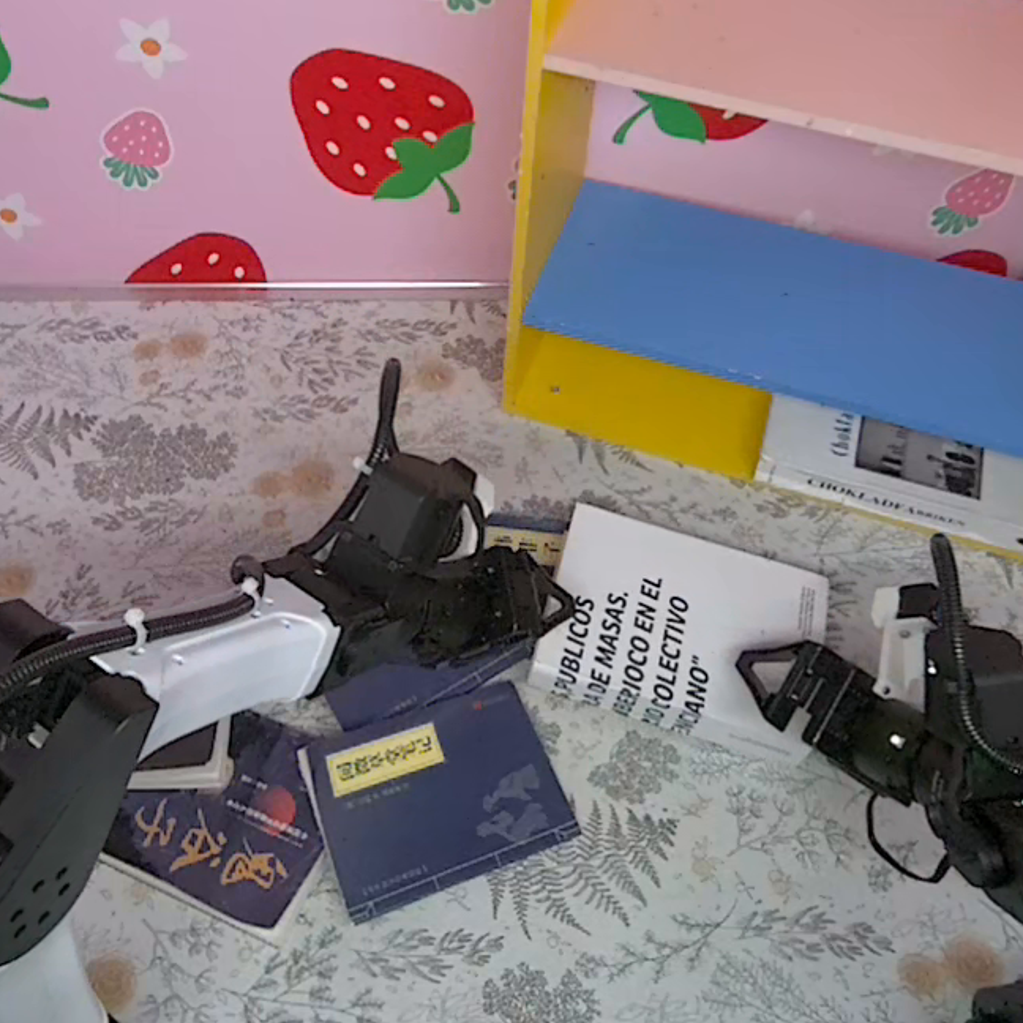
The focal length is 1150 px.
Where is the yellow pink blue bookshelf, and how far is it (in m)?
(662, 316), 1.038 m
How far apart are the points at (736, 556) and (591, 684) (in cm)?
17.2
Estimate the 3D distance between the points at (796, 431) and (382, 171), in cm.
47.8
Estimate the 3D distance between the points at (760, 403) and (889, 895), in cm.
44.9
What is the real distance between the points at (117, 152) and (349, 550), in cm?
59.9
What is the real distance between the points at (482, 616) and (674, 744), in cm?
22.8
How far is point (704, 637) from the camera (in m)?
0.921
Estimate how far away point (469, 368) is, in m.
1.179
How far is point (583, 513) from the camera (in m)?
0.983
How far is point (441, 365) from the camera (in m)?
1.182
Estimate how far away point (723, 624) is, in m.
0.936
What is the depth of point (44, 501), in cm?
107.7
